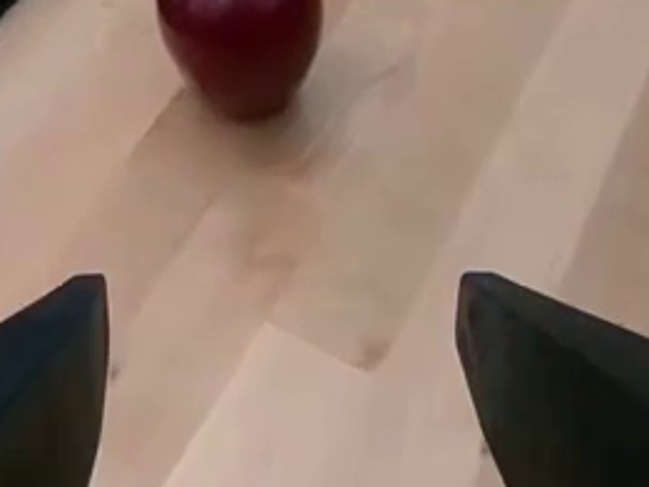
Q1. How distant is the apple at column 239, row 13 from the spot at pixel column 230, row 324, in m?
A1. 0.122

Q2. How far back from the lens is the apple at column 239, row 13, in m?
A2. 0.307

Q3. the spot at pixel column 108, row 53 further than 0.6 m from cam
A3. No.

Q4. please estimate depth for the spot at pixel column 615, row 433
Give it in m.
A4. 0.078

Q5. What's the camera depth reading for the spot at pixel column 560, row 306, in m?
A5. 0.099

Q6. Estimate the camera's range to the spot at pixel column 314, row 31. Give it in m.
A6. 0.333

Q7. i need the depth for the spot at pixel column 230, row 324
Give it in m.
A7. 0.320

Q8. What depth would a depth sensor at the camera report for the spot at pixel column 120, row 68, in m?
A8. 0.384

